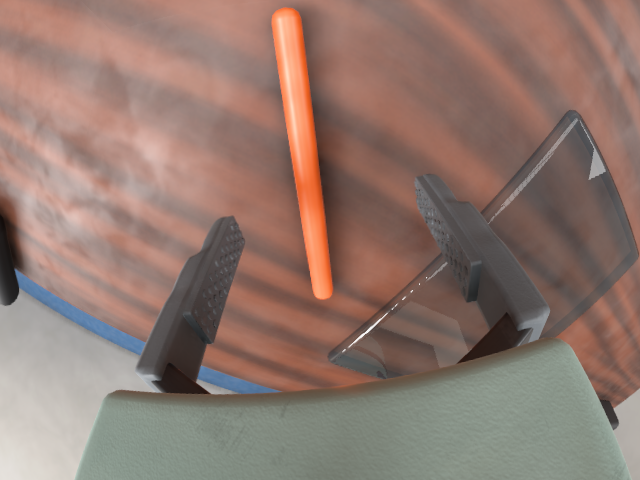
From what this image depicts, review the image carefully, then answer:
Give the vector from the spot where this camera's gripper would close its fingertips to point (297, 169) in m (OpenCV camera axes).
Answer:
(-0.013, -0.021, 0.012)

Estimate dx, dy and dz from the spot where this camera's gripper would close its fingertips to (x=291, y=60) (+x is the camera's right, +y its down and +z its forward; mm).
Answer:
(-15, -64, -18)

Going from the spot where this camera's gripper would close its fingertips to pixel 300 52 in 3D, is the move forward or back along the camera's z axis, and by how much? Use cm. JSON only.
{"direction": "back", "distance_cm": 1.9}

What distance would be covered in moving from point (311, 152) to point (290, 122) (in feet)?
0.06

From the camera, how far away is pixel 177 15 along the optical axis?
0.360 ft

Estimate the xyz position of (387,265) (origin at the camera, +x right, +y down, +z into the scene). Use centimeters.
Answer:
(4.4, 1.7, 19.7)

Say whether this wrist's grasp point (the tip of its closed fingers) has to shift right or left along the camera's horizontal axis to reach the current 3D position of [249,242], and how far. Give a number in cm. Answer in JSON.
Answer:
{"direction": "left", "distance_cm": 4.6}

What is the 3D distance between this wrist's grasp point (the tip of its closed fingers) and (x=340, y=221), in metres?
0.04

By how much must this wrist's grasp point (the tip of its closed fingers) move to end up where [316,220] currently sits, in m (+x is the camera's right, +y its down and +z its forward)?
(-0.004, 0.003, 0.028)

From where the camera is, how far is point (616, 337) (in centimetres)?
28.3

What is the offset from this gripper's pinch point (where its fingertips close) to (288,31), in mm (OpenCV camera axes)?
(-16, -75, -26)

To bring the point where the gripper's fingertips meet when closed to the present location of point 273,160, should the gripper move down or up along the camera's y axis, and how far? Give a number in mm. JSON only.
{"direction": "up", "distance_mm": 29}

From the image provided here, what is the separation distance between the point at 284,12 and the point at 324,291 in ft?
0.51

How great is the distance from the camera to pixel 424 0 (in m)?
0.11

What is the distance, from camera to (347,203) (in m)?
0.17

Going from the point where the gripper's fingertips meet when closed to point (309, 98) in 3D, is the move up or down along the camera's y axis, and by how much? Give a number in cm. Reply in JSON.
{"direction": "up", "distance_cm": 5.1}

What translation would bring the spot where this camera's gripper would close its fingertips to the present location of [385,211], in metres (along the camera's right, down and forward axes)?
(0.035, -0.003, 0.039)

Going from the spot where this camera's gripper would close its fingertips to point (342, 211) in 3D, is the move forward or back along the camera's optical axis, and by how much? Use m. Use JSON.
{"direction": "forward", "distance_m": 0.040}

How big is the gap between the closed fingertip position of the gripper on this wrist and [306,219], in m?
0.03
